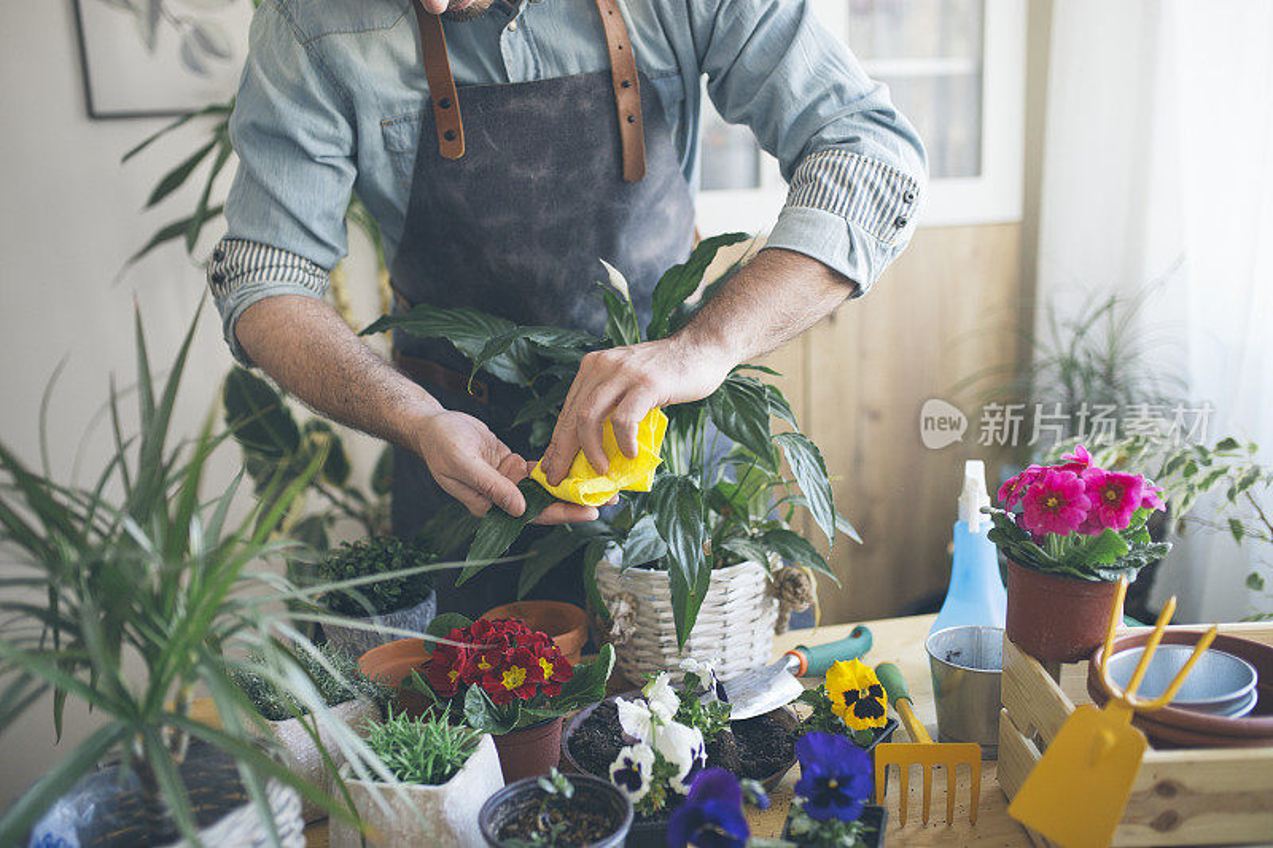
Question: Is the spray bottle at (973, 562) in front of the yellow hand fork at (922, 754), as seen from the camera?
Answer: no

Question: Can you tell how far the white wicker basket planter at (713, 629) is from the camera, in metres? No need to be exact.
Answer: 1.5

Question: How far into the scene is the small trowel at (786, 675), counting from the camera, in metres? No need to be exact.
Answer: 1.4

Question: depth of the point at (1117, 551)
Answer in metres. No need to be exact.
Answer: 1.2

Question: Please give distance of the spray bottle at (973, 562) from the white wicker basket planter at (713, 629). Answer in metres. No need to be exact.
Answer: 0.3

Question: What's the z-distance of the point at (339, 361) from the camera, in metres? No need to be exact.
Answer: 1.6

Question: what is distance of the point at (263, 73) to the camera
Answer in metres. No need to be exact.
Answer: 1.7

